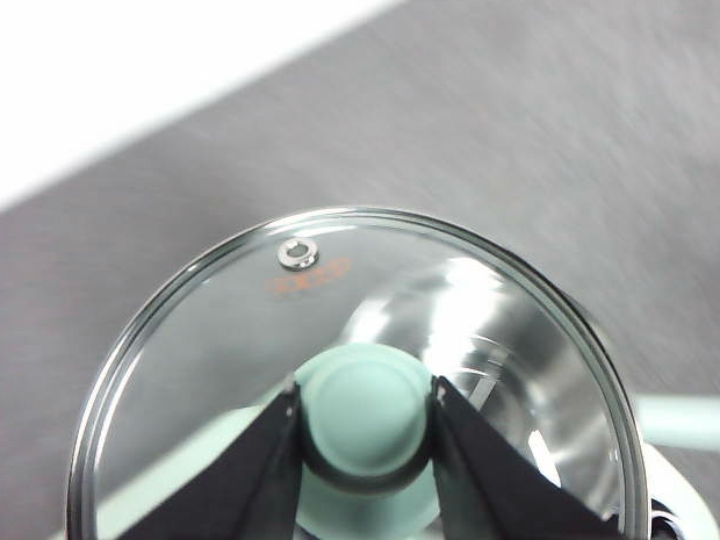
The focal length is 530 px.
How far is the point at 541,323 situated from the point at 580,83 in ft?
1.652

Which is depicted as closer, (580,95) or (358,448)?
(358,448)

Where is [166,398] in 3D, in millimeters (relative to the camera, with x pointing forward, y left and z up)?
(167, 61, -41)

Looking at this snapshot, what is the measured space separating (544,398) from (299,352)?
0.082 metres

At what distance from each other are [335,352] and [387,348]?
12 mm

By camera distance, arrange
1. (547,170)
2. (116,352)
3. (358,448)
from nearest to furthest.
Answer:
(358,448) < (116,352) < (547,170)

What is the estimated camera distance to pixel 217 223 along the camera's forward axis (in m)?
0.484

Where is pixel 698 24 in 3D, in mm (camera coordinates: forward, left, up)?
(630, -407, 295)

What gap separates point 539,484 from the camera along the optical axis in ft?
0.253

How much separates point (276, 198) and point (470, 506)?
1.431 ft

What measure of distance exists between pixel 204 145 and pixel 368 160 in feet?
0.531

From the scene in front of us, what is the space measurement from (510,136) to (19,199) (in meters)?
0.476

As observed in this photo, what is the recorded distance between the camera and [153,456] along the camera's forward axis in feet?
0.524

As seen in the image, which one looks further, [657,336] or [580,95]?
[580,95]

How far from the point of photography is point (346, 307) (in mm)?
183

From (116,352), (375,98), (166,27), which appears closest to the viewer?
(116,352)

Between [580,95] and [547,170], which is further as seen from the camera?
[580,95]

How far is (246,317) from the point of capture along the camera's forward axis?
0.177 metres

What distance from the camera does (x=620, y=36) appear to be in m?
0.615

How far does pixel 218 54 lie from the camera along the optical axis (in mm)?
533

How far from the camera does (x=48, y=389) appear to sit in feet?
1.351

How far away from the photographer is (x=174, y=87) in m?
0.527

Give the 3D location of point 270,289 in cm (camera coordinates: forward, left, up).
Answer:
(17.6, 3.0, -0.7)
